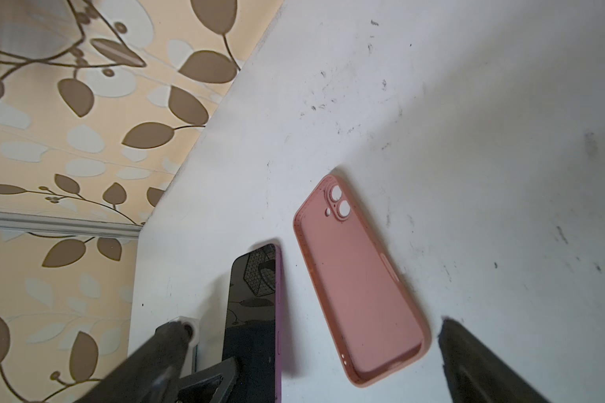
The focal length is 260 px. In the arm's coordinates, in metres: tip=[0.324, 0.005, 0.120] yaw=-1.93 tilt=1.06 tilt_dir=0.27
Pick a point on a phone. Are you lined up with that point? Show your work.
Phone: pixel (252, 316)
Where the gripper would land if it went straight down: (437, 314)
Gap right in the picture ≈ -0.186 m
Gap up in the picture ≈ -0.016 m
Picture right, in the arm's axes = (cos(yaw), sin(yaw)) = (cos(-1.93), sin(-1.93)) = (-0.352, -0.936)
Picture up, in the arm's axes = (-sin(yaw), cos(yaw)) = (0.936, -0.352)
Move = gap right * picture right + gap up * picture up = -0.186 * (-0.352, -0.936) + (-0.016) * (0.936, -0.352) = (0.050, 0.180) m
Goal = tip + move = (0.324, 0.005) + (0.050, 0.180) = (0.374, 0.185) m
Distance to move = sqrt(0.050^2 + 0.180^2) = 0.187 m
Lined up (within 0.02 m)? 0.187 >= 0.02, so no
